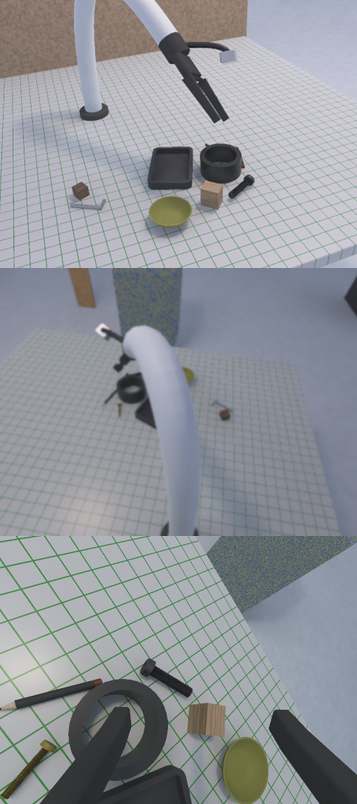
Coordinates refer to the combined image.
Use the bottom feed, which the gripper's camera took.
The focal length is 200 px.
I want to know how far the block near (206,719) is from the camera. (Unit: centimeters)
About 25.3 centimeters.

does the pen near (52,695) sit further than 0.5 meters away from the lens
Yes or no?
No

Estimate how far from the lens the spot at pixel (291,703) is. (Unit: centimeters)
Its depth is about 41.3 centimeters.

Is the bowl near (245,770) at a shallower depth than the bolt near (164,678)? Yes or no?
No

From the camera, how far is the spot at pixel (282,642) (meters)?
Estimated at 1.514 meters.

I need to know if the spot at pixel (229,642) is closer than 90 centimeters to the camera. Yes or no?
Yes

